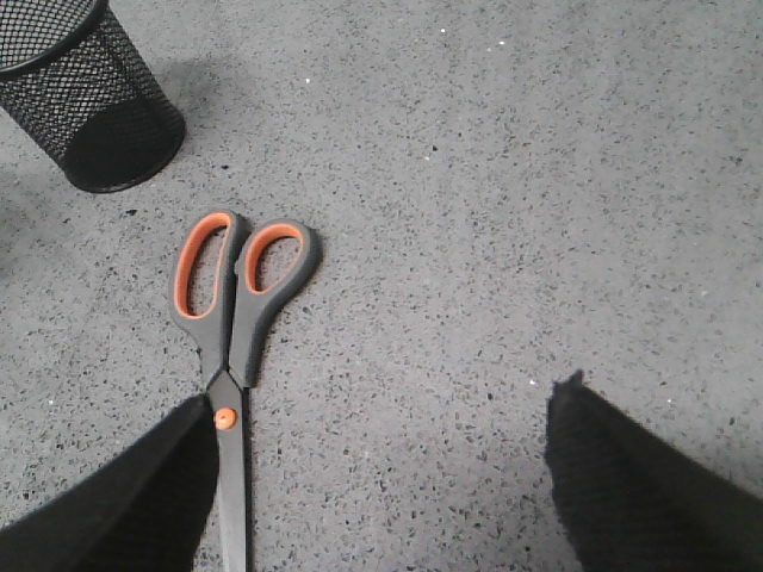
Along the approach axis only, how far from the fingertips to the orange pivot screw? Reply in plain English.
The axial distance from the jaws to the orange pivot screw is 0.129 m.
Left of the end effector or right of it, where's the orange pivot screw? Reply in plain English.
Aligning the TCP with the orange pivot screw requires a shift to the left.
